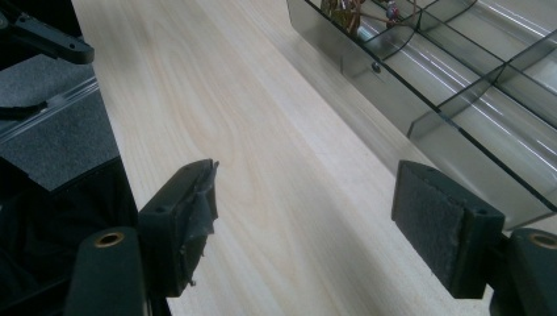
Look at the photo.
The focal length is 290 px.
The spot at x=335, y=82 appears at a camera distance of 8 inches.
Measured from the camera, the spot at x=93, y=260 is 2 inches away.
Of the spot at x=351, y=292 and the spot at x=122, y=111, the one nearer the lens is the spot at x=351, y=292.
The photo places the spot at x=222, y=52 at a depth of 9 inches.
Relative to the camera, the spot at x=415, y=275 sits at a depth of 5 inches.
